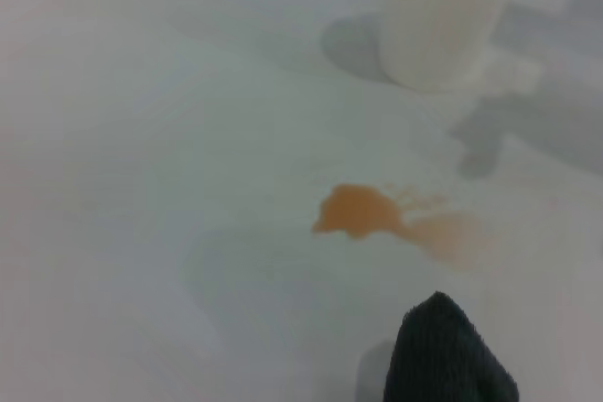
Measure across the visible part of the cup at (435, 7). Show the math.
Actual span: about 5.7 cm
Endpoints: (384, 2), (499, 14)
Span in pixels = sqrt((499 - 384)^2 + (14 - 2)^2) = 116 px
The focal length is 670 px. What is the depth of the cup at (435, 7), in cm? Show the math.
Distance from the camera = focal length * actual span / span in pixels = 670 * 5.7 / 116 = 32.9 cm
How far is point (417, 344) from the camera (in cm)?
21.2
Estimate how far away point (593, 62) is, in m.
0.393
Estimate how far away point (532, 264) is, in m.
0.285
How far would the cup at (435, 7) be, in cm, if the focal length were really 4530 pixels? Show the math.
Distance from the camera = focal length * actual span / span in pixels = 4530 * 5.7 / 116 = 222.6 cm
